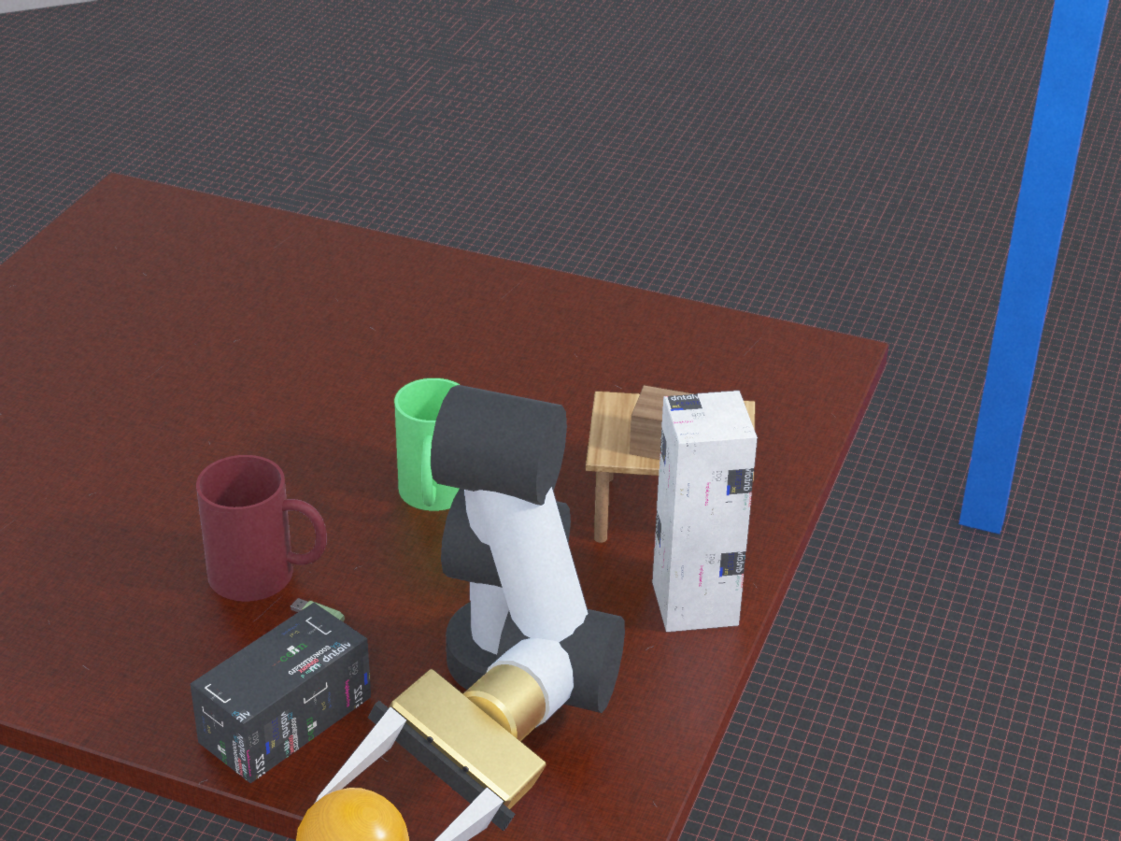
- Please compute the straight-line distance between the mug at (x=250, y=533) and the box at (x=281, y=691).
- Approx. 19 centimetres
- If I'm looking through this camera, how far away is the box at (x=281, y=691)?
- Approx. 149 centimetres
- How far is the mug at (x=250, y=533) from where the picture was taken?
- Approx. 163 centimetres
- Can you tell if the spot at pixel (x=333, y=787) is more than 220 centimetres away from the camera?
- Nope
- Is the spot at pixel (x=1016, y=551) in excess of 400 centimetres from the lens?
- Nope
